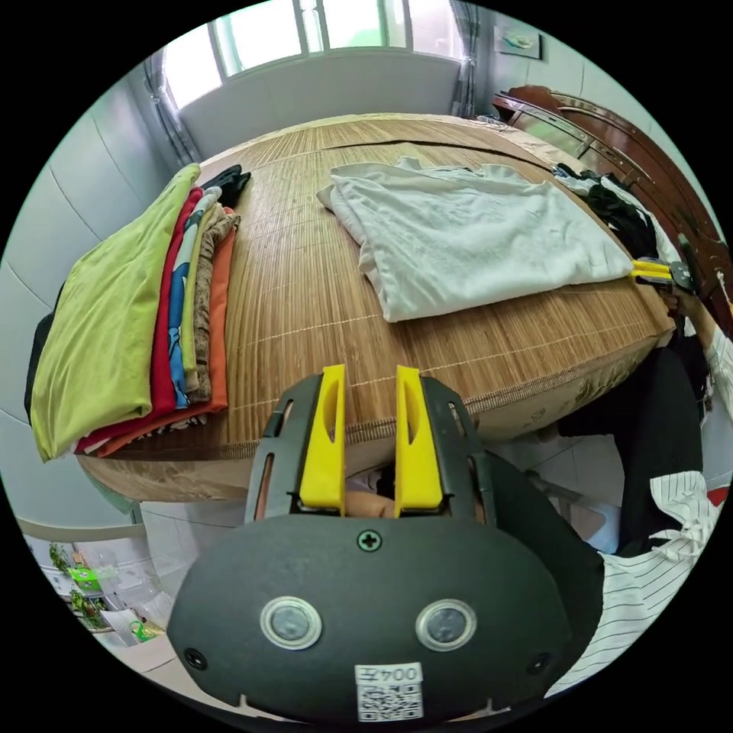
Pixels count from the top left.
### What distance separates the spot at (355, 305) from the camera?
~42.6 centimeters

### Depth-wise, which is further back, the spot at (253, 214) or the spot at (295, 288)?
The spot at (253, 214)

### Please determine how far apart the spot at (534, 414) and the spot at (353, 412) are.
~40.5 centimeters

### Estimate the camera's range to the spot at (534, 414).
~39.8 centimeters

### What's the range from the camera to the spot at (555, 363)?
~35.6 centimeters

